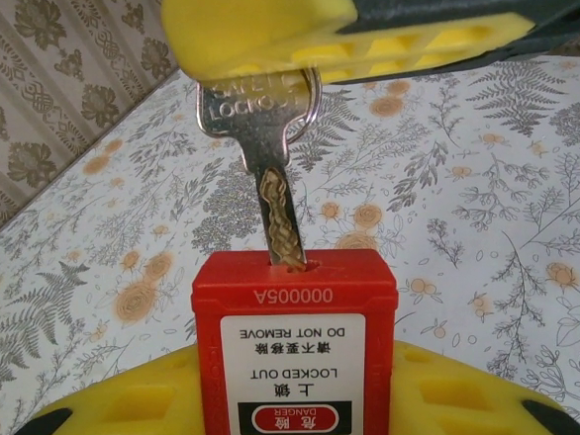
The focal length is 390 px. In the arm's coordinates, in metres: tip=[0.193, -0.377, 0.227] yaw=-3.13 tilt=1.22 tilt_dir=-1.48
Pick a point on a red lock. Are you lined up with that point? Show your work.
Red lock: at (294, 280)
Going straight down, the gripper lands at: (294, 362)
Error right in the picture ≈ 0.007 m
Error up in the picture ≈ 0.003 m
Picture right, in the arm's axes = (cos(yaw), sin(yaw)) = (cos(-3.13), sin(-3.13)) = (-1.000, -0.012)
Picture up, in the arm's axes = (-sin(yaw), cos(yaw)) = (0.012, -1.000)
Move = error right * picture right + error up * picture up = 0.007 * (-1.000, -0.012) + 0.003 * (0.012, -1.000) = (-0.007, -0.003) m
Goal = tip + move = (0.193, -0.377) + (-0.007, -0.003) = (0.186, -0.380) m
Length of the move = sqrt((-0.007)^2 + (-0.003)^2) = 0.008 m
Lined up (within 0.02 m)? 0.008 < 0.02, so yes
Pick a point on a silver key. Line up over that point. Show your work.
Silver key: at (266, 160)
Going straight down, the gripper lands at: (294, 362)
Error right in the picture ≈ 0.005 m (measured in the arm's xy plane; from this camera angle, the point appears left of the landing spot)
Error up in the picture ≈ 0.024 m
Picture right, in the arm's axes = (cos(yaw), sin(yaw)) = (cos(-3.13), sin(-3.13)) = (-1.000, -0.012)
Picture up, in the arm's axes = (-sin(yaw), cos(yaw)) = (0.012, -1.000)
Move = error right * picture right + error up * picture up = 0.005 * (-1.000, -0.012) + 0.024 * (0.012, -1.000) = (-0.005, -0.024) m
Goal = tip + move = (0.193, -0.377) + (-0.005, -0.024) = (0.188, -0.401) m
Length of the move = sqrt((-0.005)^2 + (-0.024)^2) = 0.025 m
Lined up already (within 0.02 m)? 0.025 >= 0.02, so no
